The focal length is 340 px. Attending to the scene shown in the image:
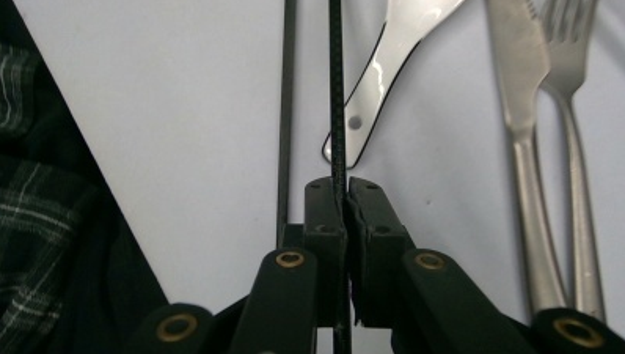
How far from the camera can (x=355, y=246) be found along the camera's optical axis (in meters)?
0.080

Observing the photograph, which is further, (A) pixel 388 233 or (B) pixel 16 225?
(B) pixel 16 225

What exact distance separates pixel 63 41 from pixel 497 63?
0.207 meters

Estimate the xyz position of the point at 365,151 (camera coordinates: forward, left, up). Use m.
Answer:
(0.151, -0.023, 0.011)

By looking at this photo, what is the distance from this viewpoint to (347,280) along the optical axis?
8.2cm

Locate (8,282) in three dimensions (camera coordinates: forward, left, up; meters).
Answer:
(0.215, 0.197, -0.068)

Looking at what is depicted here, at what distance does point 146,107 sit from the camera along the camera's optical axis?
15.9cm

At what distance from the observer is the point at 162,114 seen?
158 millimetres

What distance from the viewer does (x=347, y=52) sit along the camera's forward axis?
15.9cm

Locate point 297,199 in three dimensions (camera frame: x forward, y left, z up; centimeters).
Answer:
(14.9, 0.7, -1.0)

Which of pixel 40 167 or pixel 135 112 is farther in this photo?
pixel 40 167

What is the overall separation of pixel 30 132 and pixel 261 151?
22.6cm

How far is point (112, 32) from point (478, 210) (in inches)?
7.52

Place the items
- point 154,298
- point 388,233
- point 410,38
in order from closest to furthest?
point 388,233 < point 410,38 < point 154,298

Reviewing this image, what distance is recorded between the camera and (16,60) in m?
0.265

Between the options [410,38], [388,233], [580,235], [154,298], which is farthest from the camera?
[154,298]

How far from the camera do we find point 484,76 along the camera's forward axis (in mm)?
154

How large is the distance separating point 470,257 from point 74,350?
24.3 cm

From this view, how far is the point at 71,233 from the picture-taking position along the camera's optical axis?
8.72 inches

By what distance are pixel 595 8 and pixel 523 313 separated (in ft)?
0.458

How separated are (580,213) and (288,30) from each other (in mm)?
147

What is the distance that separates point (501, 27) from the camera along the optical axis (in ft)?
0.504
